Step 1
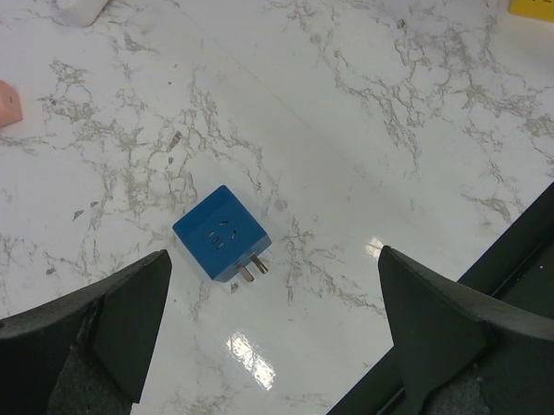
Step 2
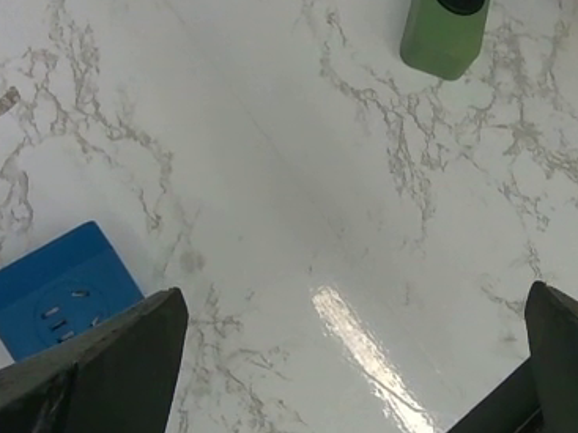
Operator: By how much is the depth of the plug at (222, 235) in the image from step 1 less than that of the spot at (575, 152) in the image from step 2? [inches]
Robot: 4.3 inches
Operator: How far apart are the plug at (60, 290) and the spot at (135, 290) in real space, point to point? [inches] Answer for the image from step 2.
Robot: 1.2 inches
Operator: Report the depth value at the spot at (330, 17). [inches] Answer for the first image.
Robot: 16.3 inches
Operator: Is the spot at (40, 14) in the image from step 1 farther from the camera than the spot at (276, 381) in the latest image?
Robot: Yep
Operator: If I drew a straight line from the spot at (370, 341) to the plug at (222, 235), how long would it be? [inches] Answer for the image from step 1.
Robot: 6.5 inches
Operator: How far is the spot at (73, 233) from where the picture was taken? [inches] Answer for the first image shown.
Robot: 14.7 inches
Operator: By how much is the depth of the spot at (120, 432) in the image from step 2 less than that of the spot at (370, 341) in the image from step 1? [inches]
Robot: 8.6 inches
